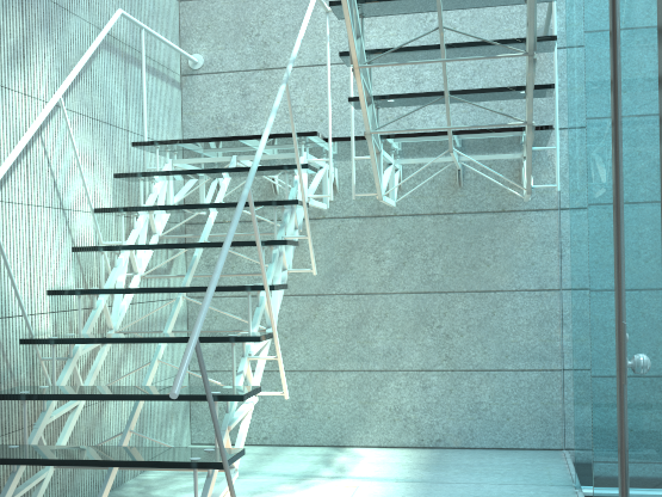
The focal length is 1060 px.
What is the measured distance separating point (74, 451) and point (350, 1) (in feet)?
6.13

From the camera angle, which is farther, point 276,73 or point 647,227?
point 276,73

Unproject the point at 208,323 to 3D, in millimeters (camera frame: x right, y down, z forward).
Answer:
(-670, 406, 5720)

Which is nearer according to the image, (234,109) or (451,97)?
(451,97)

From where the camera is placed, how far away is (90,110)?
175 inches

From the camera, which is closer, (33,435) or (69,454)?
(69,454)

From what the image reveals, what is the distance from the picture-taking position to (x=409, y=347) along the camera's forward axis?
5.55m

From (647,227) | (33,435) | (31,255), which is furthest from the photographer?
(31,255)

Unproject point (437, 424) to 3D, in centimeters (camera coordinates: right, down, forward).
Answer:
(55, 91, 552)

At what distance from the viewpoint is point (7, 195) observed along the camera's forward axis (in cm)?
364

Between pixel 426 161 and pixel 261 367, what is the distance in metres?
1.82

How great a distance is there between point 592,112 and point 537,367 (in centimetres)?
236

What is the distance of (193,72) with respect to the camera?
5748 mm

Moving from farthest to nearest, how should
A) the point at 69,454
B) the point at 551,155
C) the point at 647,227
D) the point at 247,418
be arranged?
the point at 551,155
the point at 247,418
the point at 69,454
the point at 647,227

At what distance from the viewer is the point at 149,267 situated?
514 centimetres

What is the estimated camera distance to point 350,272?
5600 mm

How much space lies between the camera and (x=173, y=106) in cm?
561

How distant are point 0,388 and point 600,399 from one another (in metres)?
1.96

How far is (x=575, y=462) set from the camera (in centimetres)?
446

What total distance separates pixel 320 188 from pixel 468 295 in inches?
37.5

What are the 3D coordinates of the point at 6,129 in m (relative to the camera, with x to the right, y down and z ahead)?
(-1.14, -0.42, 3.66)

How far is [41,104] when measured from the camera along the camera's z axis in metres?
3.95

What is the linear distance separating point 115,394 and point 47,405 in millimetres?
388
